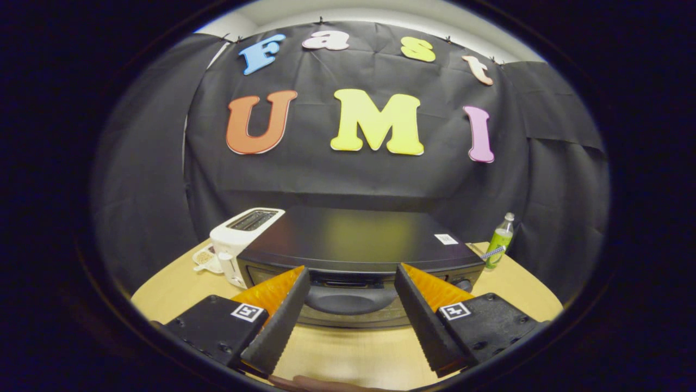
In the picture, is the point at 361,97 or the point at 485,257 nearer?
the point at 485,257

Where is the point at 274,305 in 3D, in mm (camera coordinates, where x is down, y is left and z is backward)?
(69, 46, -81)

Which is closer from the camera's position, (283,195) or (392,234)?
(392,234)

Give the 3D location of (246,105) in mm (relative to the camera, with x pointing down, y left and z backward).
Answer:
(-484, 457, -552)

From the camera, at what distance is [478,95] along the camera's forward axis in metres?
0.59

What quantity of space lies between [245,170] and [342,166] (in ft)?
1.25

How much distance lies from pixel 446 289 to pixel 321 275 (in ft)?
0.42

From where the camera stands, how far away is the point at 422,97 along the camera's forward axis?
1.995ft

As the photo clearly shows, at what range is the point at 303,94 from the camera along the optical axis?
573 mm

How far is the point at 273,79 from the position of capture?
0.55 metres

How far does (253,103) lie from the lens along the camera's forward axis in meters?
0.56

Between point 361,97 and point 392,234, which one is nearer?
point 392,234

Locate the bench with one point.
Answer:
(516, 286)

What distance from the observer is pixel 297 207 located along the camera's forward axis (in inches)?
15.04

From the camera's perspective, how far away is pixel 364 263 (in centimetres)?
19.2

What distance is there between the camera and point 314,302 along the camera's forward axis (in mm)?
145

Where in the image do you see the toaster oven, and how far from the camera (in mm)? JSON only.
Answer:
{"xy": [359, 256], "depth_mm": 207}

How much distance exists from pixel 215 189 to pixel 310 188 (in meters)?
0.44

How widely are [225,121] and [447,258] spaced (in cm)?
91.5
